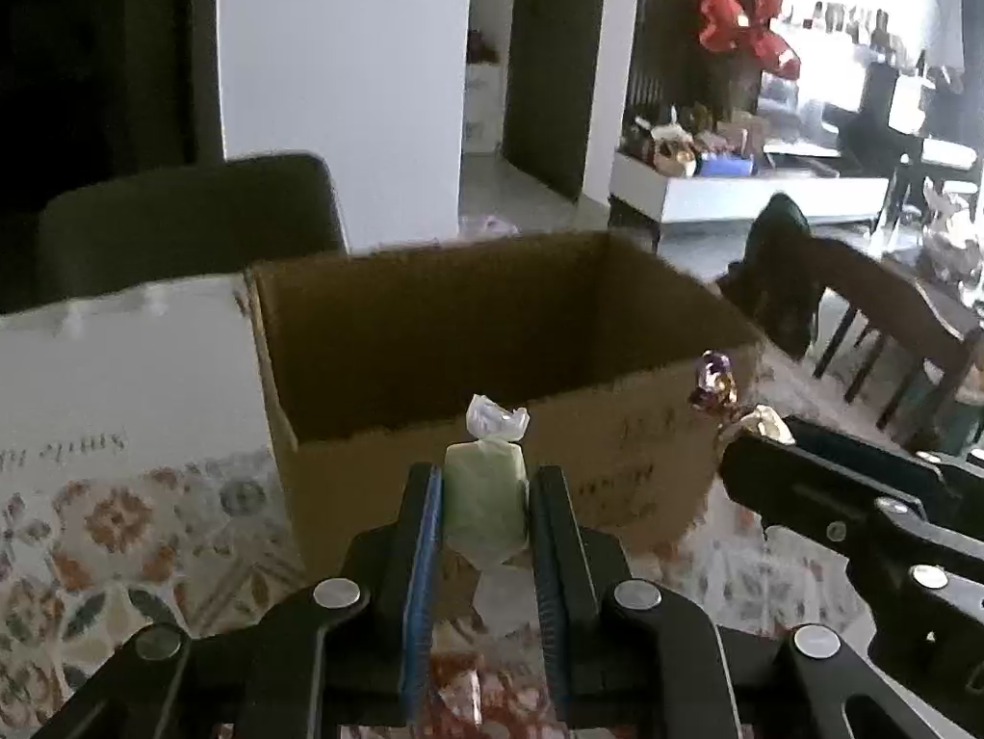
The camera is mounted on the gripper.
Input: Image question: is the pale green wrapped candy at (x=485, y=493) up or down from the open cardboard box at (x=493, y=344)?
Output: Down
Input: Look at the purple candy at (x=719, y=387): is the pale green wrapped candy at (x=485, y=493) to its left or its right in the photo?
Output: Left
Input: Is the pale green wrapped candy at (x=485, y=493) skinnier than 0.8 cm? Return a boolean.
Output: False
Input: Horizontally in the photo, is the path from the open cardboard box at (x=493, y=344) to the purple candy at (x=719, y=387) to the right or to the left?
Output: Right
